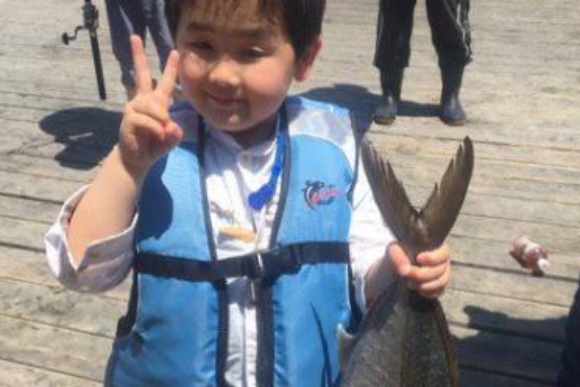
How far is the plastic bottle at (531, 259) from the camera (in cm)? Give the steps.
Opposite edges: (512, 242), (548, 270)
Real size ≈ 22.3 cm
Size in pixels = √((548 - 512)² + (270 - 242)²) = 46 px
Focal length ≈ 760 px
Distance from the camera = focal length × real size / size in pixels = 760 × 22.3 / 46 = 368.4 cm
